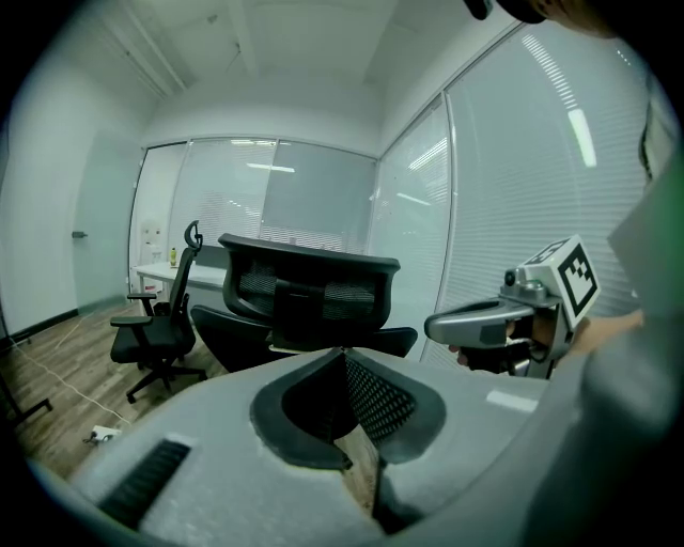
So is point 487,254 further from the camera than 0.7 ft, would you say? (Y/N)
Y.
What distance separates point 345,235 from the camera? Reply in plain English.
Point 345,235 sits 6.2 ft from the camera.
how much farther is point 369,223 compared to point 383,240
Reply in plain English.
Relative to point 383,240, point 369,223 is further back by 1.2 ft.
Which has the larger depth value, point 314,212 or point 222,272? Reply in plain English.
Depth comparison of point 314,212 and point 222,272: the farther is point 314,212.
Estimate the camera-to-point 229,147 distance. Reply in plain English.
Measured from the camera, point 229,147 is 4.7 ft away.
